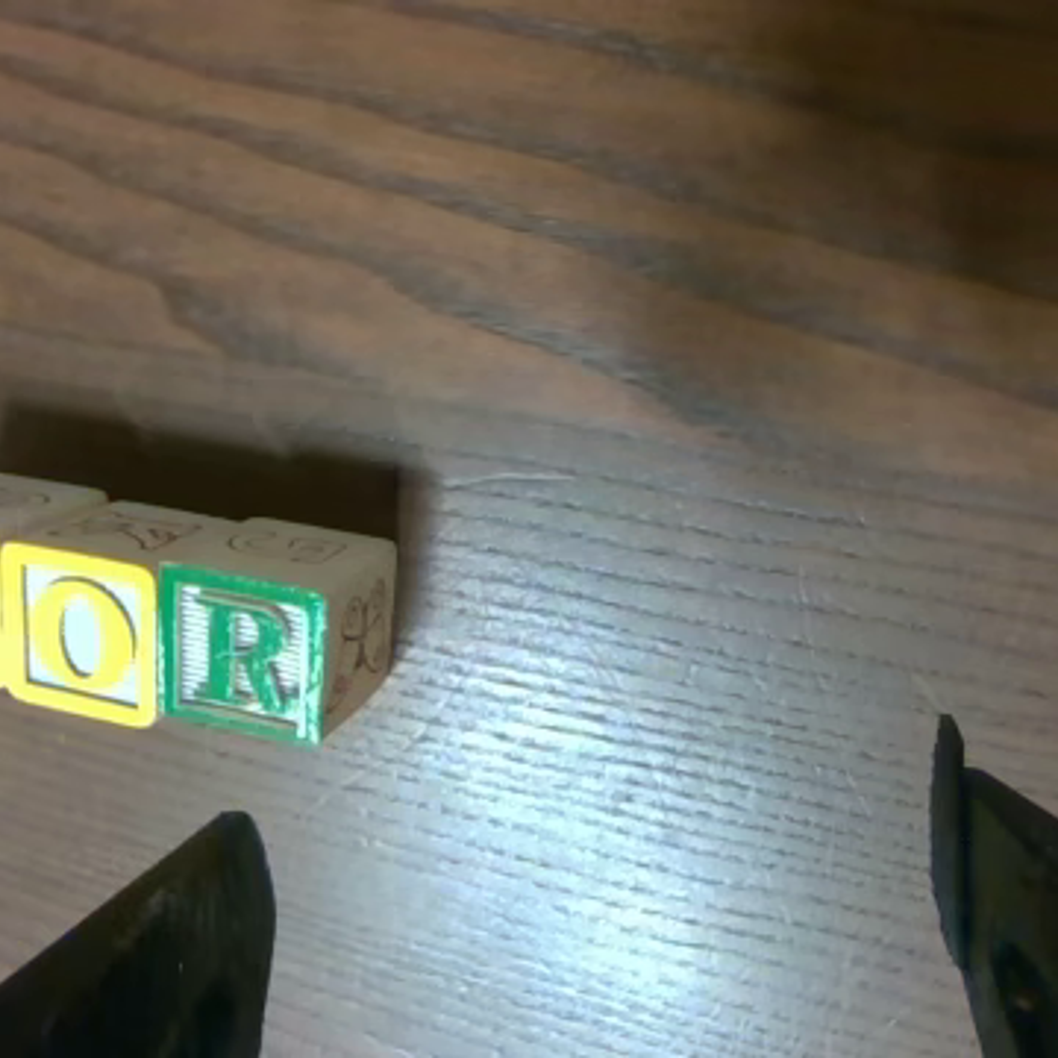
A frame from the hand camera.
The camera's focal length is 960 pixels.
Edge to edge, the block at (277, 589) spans 4.1 cm.
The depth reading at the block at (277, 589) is 15.1 cm.
